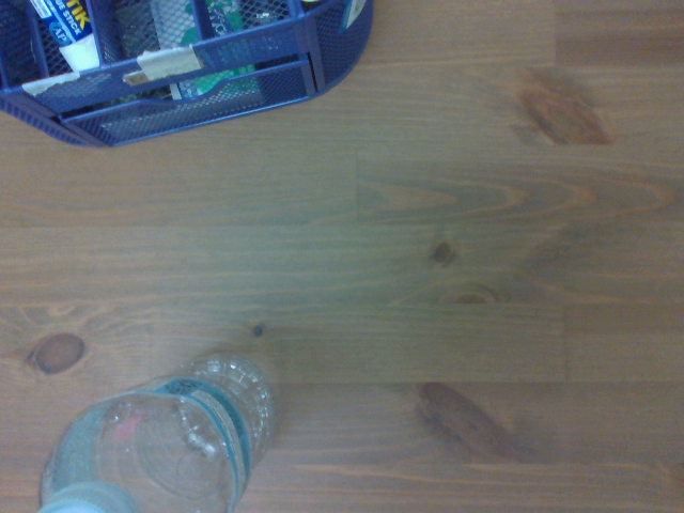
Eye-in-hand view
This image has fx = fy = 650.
farther from camera: the pen holder at [188, 63] than pixel [512, 239]?
(A) No
(B) Yes
=> (A)
farther from camera: pixel [453, 488] than the bottle at [161, 445]?
(A) No
(B) Yes
=> (B)
What depth would a depth sensor at the camera report for pixel [623, 265]?
(A) 645 millimetres
(B) 361 millimetres
=> (B)
how far away is the bottle at [161, 445] from the pen holder at [188, 63]
(A) 36 millimetres
(B) 157 millimetres
(C) 96 millimetres
(D) 59 millimetres
=> (B)
How far away does pixel [484, 372] sit from the point where this was shot?
(A) 173 millimetres
(B) 361 millimetres
(C) 83 millimetres
(D) 749 millimetres
=> (B)
At what distance from the camera does pixel [543, 45] appear?
(A) 173 millimetres
(B) 366 millimetres
(C) 251 millimetres
=> (B)
How far does the camera sit from pixel [499, 378]?
(A) 360 millimetres
(B) 211 millimetres
(C) 73 millimetres
(D) 124 millimetres
=> (A)
depth of pixel [236, 250]
(A) 365 millimetres
(B) 175 millimetres
(C) 121 millimetres
(D) 253 millimetres
=> (A)
